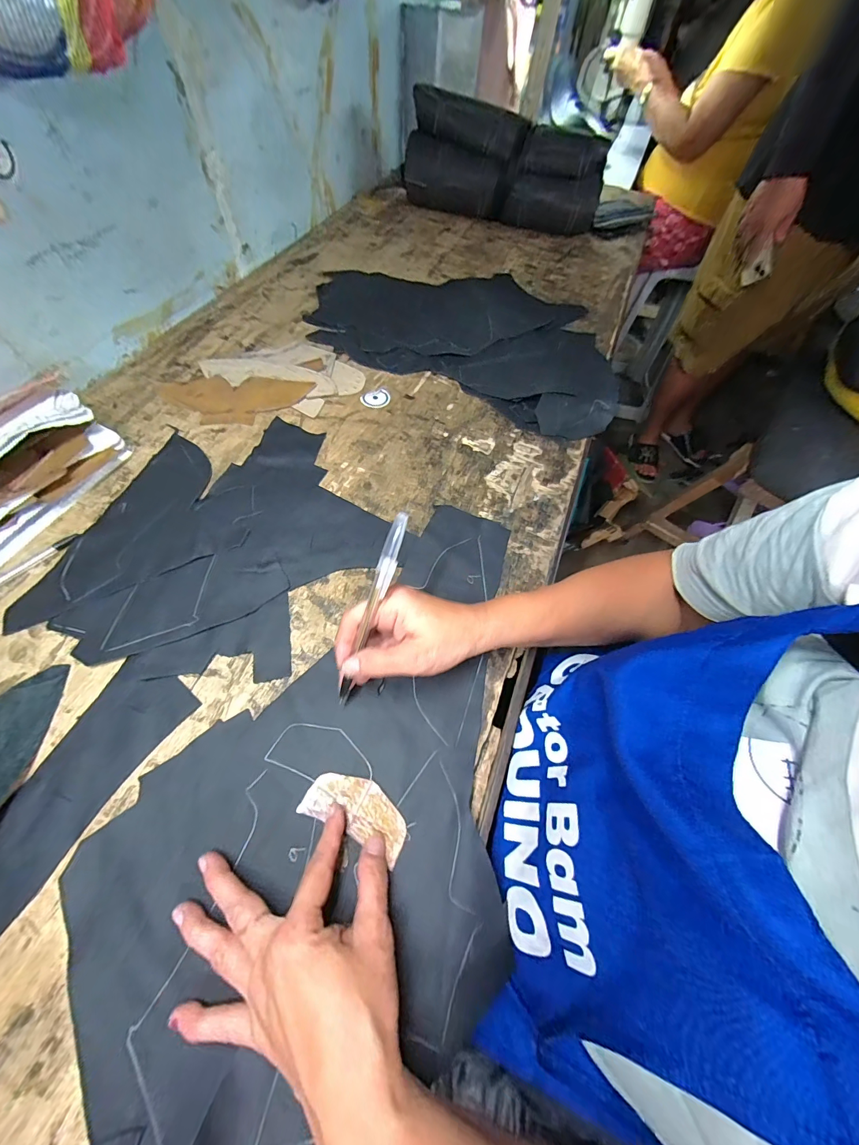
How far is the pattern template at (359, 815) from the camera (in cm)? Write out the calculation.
Opposite edges: (312, 783), (405, 840)
True span across the line of sight ≈ 7.9 cm
Span in the image = √((405 - 312)² + (840 - 783)²) = 109 px
Focal length ≈ 380 px
Depth = focal length × true span / span in the image = 380 × 7.9 / 109 = 27.5 cm
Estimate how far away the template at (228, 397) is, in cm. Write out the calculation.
Opposite edges: (161, 394), (308, 394)
True span across the line of sight ≈ 19.0 cm
Span in the image = 308 - 161 = 147 px
Depth = focal length × true span / span in the image = 380 × 19.0 / 147 = 49.1 cm
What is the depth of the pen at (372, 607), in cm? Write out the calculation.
Opposite edges: (404, 512), (345, 701)
True span across the line of sight ≈ 14.1 cm
Span in the image = √((404 - 345)² + (701 - 512)²) = 198 px
Depth = focal length × true span / span in the image = 380 × 14.1 / 198 = 27.1 cm
